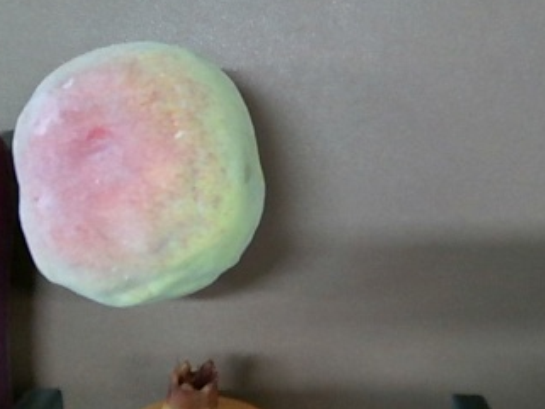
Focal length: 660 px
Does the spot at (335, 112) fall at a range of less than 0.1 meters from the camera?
nope
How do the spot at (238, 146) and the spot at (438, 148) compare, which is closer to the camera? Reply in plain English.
Weighing the spot at (238, 146) against the spot at (438, 148) for camera distance, the nearer is the spot at (238, 146).
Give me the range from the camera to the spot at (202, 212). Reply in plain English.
The camera depth at the spot at (202, 212) is 0.176 meters.
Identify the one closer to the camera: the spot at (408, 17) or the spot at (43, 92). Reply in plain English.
Between the spot at (43, 92) and the spot at (408, 17), the nearer to the camera turns out to be the spot at (43, 92).
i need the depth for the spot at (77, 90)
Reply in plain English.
Along the camera's viewing axis, the spot at (77, 90) is 0.174 meters out.
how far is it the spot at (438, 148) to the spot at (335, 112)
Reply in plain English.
The vector from the spot at (438, 148) to the spot at (335, 112) has a length of 0.038 meters.
